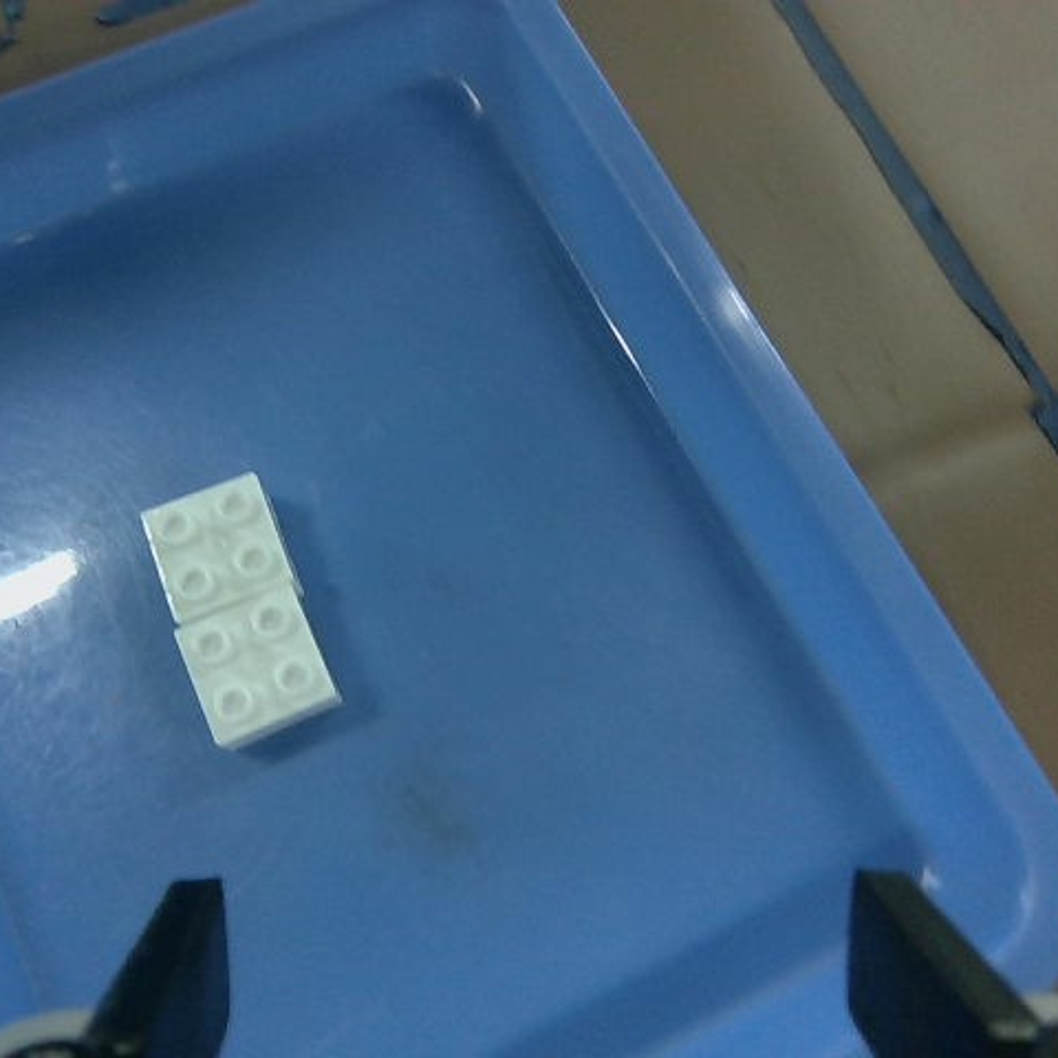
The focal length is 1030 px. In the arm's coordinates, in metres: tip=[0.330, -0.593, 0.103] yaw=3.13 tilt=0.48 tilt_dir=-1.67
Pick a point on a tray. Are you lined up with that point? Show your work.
Tray: pixel (355, 252)
Going straight down, the gripper lands at: (487, 906)
Offset right in the picture ≈ -0.037 m
Offset up in the picture ≈ 0.188 m
Picture right, in the arm's axes = (cos(yaw), sin(yaw)) = (cos(3.13), sin(3.13)) = (-1.000, 0.012)
Picture up, in the arm's axes = (-sin(yaw), cos(yaw)) = (-0.012, -1.000)
Move = offset right × picture right + offset up × picture up = -0.037 × (-1.000, 0.012) + 0.188 × (-0.012, -1.000) = (0.035, -0.188) m
Target = tip + move = (0.330, -0.593) + (0.035, -0.188) = (0.365, -0.781) m
Length of the move = √(0.035² + (-0.188)²) = 0.191 m
Lined up (within 0.02 m)? 0.191 ≥ 0.02, so no
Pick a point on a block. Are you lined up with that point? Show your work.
Block: pixel (254, 660)
Going straight down, the gripper lands at: (487, 906)
Offset right in the picture ≈ -0.059 m
Offset up in the picture ≈ 0.058 m
Picture right, in the arm's axes = (cos(yaw), sin(yaw)) = (cos(3.13), sin(3.13)) = (-1.000, 0.012)
Picture up, in the arm's axes = (-sin(yaw), cos(yaw)) = (-0.012, -1.000)
Move = offset right × picture right + offset up × picture up = -0.059 × (-1.000, 0.012) + 0.058 × (-0.012, -1.000) = (0.058, -0.059) m
Target = tip + move = (0.330, -0.593) + (0.058, -0.059) = (0.388, -0.652) m
Length of the move = √(0.058² + (-0.059)²) = 0.083 m
Lined up (within 0.02 m)? 0.083 ≥ 0.02, so no
